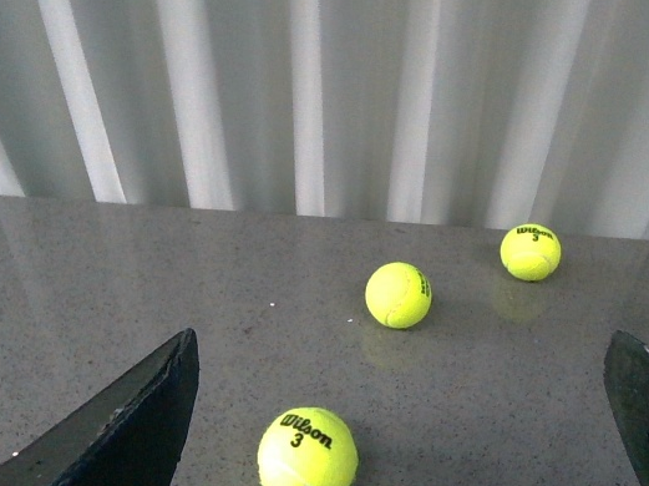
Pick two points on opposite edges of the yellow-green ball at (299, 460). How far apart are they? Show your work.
True span ≈ 6.6 cm
Opposite edges: (258, 460), (358, 460)
Apparent span = 358 − 258 = 100 px
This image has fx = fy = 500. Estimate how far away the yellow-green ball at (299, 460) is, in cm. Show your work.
Depth = focal length × true span / apparent span = 500 × 6.6 / 100 = 33.0 cm
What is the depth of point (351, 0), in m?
0.57
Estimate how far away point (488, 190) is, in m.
0.70
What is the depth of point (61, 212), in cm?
68.9
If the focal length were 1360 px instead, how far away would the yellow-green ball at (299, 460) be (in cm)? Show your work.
Depth = focal length × true span / apparent span = 1360 × 6.6 / 100 = 89.8 cm
